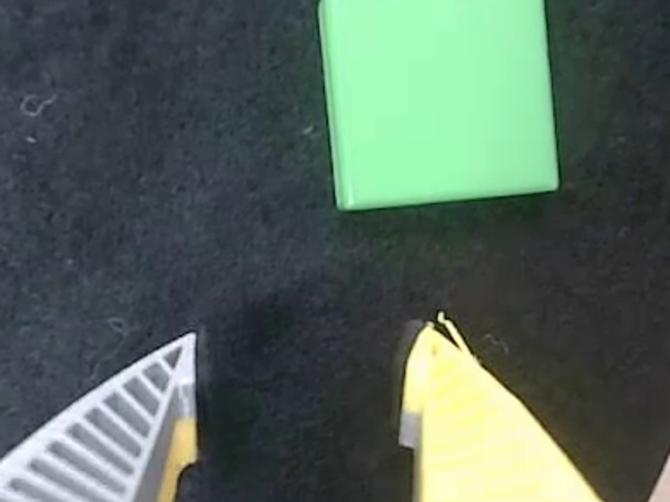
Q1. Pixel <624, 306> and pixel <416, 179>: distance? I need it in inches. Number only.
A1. 2

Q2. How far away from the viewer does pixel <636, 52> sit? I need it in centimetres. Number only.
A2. 14

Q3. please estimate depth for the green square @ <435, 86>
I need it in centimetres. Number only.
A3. 13

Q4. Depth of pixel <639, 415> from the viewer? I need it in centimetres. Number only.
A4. 14

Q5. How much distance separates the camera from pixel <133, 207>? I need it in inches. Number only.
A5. 5

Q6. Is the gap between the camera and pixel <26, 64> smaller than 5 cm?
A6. No.

